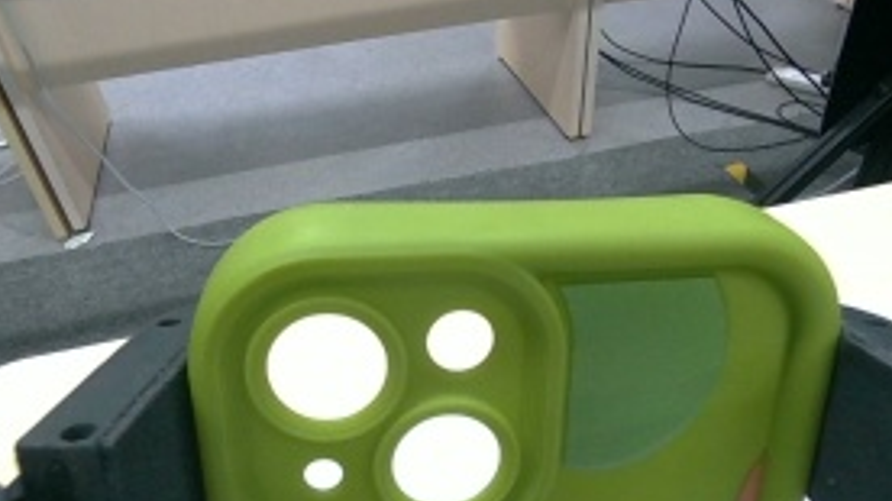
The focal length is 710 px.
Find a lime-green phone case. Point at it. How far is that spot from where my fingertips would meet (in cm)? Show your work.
Where the fingertips would meet: at (511, 335), depth ≈ 11.4 cm
Lime-green phone case: at (512, 379), depth ≈ 8.0 cm
Ahead = object depth − fingertip depth = 8.0 − 11.4 = -3.4 cm
Right of the fingertips ≈ -0.3 cm
Down from the fingertips ≈ 0.3 cm
Straight-line distance = √(ahead² + right² + down²) = √((-3.4)² + (-0.3)² + 0.3²) = 3.4 cm
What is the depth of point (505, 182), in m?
1.593
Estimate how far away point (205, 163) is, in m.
1.757
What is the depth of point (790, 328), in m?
0.082
